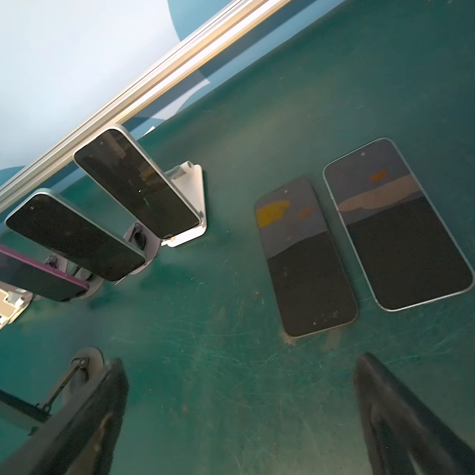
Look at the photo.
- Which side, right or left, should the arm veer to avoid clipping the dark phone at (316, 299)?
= left
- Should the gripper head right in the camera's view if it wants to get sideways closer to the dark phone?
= yes
